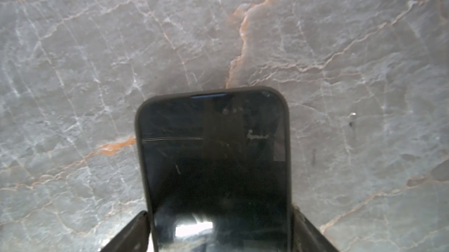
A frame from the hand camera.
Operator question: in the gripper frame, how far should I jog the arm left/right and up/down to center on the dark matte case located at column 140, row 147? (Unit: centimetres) Left 3.8 centimetres / up 4.0 centimetres.
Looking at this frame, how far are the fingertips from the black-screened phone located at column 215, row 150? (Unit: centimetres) 4.1 centimetres.
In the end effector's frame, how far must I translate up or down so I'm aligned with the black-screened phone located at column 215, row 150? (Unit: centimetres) Up 4.0 centimetres.
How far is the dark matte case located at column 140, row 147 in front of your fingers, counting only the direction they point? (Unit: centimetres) 1.0 centimetres.
